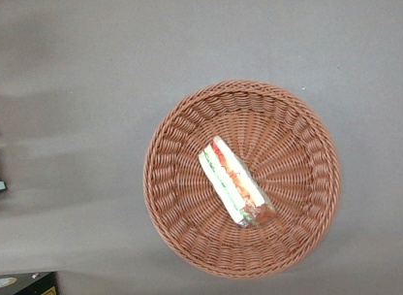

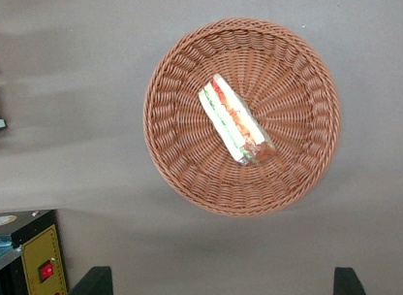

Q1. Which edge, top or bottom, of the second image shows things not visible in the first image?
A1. Bottom.

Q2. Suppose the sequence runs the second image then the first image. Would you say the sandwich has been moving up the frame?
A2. No.

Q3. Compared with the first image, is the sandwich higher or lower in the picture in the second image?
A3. Higher.

